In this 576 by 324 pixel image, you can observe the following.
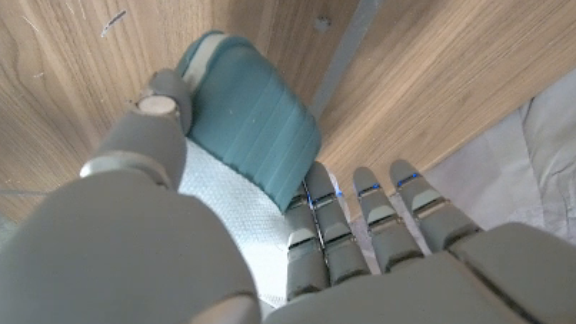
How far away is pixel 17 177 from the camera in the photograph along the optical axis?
0.499 meters

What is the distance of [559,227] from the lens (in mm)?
330

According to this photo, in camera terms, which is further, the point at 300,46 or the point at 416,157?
the point at 416,157

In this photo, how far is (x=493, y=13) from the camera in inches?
11.11

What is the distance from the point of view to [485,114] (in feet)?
1.361

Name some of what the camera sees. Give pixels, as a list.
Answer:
- small teal case [252,122]

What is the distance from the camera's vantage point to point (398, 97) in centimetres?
37.6

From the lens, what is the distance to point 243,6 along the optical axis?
0.269 m

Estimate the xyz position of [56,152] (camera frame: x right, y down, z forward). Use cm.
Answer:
(-30.0, -0.9, 44.2)

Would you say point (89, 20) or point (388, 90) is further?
point (388, 90)

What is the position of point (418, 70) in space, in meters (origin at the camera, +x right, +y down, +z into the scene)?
(0.139, -0.087, 0.340)

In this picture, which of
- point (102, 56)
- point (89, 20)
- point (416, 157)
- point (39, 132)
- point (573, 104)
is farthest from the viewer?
point (416, 157)

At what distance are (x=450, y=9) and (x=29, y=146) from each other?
497mm

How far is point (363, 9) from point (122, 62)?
0.221m

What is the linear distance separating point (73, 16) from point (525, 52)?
411 millimetres

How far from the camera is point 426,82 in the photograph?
35.6 cm

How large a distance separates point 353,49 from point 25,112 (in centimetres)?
35.3

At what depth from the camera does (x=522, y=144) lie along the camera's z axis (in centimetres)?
39.4
